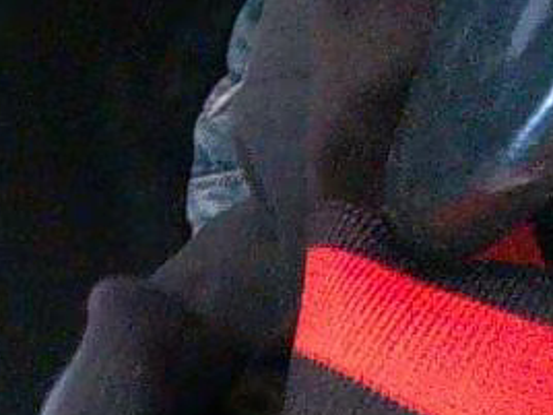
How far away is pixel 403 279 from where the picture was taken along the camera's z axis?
98 mm

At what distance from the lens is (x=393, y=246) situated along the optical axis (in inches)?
4.02

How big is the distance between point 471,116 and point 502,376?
28 mm

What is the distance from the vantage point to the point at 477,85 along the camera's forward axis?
0.271ft

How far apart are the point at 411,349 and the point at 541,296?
0.015 meters

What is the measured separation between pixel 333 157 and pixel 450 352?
0.108ft

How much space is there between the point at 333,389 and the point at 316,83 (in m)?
0.043

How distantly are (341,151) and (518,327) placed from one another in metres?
0.034

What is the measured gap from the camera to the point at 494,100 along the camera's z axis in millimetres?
80

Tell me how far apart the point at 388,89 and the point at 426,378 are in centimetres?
3.9

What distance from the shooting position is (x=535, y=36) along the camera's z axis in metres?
0.072

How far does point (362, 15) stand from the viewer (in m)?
0.111

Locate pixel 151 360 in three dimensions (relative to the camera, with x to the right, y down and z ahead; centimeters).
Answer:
(-1.5, 1.8, 9.5)

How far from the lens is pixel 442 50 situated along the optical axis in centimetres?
9.1

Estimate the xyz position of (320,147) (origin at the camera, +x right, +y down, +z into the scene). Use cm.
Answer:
(0.6, -0.8, 11.5)

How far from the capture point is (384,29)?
11.0cm

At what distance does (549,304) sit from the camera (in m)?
0.093

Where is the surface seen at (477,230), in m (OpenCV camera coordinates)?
(0.022, 0.003, 0.094)
